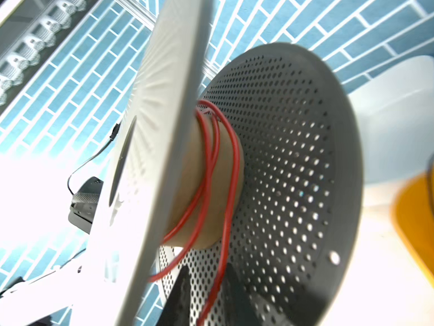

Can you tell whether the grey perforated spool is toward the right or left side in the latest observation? Right.
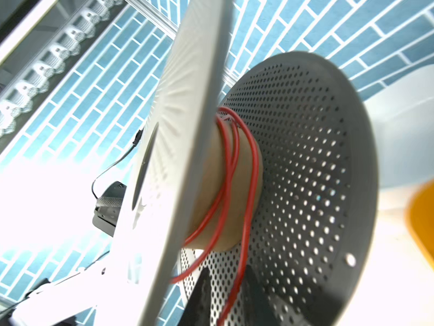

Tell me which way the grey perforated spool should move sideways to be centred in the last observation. Left.
